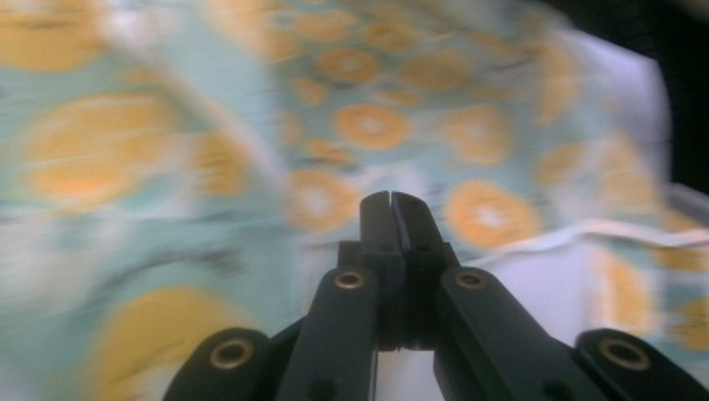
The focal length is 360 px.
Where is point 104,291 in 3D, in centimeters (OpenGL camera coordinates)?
(-9.4, -3.4, -13.5)

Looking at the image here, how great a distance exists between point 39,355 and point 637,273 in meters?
0.263

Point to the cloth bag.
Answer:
(251, 167)

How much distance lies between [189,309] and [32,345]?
4.8cm

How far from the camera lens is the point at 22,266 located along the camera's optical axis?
0.438 ft

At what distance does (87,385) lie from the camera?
117mm

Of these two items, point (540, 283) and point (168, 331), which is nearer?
point (168, 331)

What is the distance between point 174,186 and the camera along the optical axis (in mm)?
168

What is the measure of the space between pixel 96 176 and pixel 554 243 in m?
0.226

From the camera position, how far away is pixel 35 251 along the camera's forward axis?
138mm

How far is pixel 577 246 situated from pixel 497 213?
0.046m

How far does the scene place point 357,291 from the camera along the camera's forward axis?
7.2 cm

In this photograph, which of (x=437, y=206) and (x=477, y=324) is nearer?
(x=477, y=324)

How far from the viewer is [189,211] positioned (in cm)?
16.2

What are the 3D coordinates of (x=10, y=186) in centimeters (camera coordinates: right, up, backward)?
(-14.3, 0.6, -15.0)

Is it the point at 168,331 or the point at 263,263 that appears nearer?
the point at 168,331

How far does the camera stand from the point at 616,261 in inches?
7.53

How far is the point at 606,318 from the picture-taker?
0.559 feet
